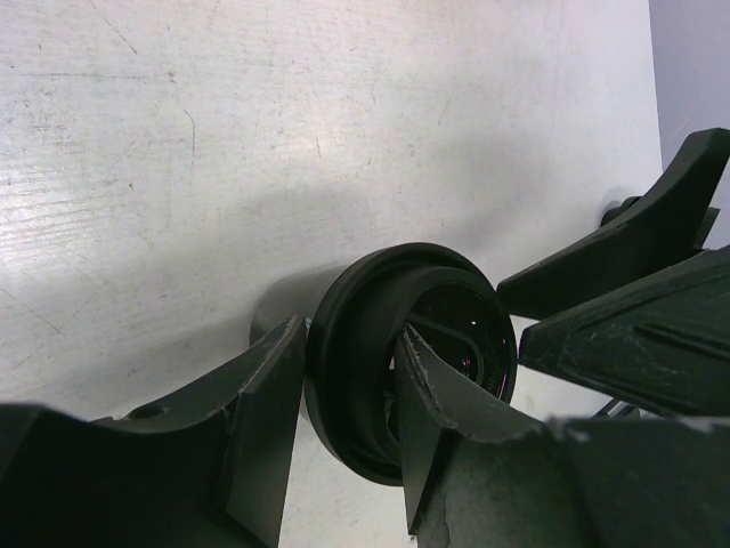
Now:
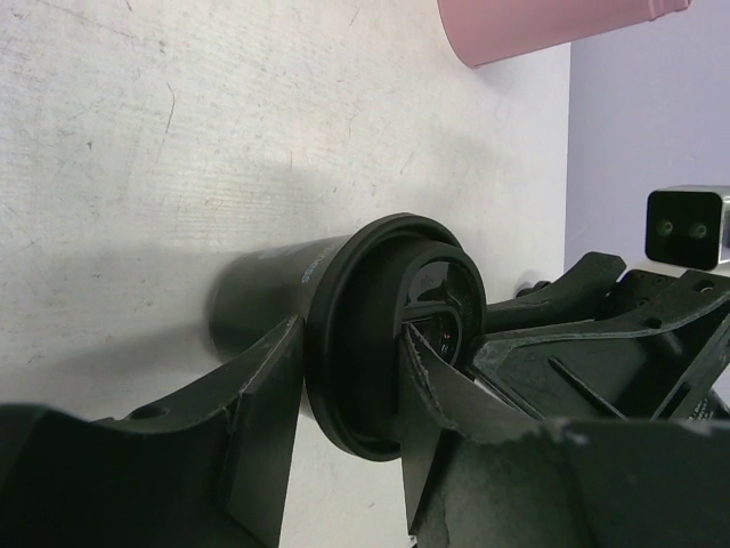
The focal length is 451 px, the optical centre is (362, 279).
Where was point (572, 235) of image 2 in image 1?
[671, 133]
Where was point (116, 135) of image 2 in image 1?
[151, 170]
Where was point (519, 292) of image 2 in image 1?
[605, 215]
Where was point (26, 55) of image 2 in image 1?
[63, 125]
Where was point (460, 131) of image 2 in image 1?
[502, 59]
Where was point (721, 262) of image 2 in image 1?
out of view
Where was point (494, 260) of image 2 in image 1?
[568, 188]
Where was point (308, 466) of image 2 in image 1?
hidden
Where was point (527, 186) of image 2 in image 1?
[599, 95]
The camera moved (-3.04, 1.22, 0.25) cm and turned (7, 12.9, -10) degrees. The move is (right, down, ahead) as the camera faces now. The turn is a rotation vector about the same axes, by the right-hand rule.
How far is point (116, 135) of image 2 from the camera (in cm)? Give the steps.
Same point in image 1: (151, 170)
Lens distortion: small
Corrected for the turn = (151, 170) rotated by (-7, -12.9, 10) degrees = (41, 168)
Shift in x = 41 - 116 = -75 px
Pixels from centre = 41 - 362 = -321 px
Depth = (focal length · move right - pixels from centre · move ahead) / shift = (451 · (-3.04) - (-321) · 0.25) / (-75) = (-1371.04 - (-80.25)) / (-75) = -1290.79 / (-75) = 17.2 cm
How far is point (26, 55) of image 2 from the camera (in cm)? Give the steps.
Same point in image 1: (63, 125)
Lens distortion: small
Corrected for the turn = (63, 125) rotated by (-7, -12.9, 10) degrees = (-58, 96)
Shift in x = -58 - 26 = -84 px
Pixels from centre = -58 - 362 = -420 px
Depth = (focal length · move right - pixels from centre · move ahead) / shift = (451 · (-3.04) - (-420) · 0.25) / (-84) = (-1371.04 - (-105)) / (-84) = -1266.04 / (-84) = 15.1 cm
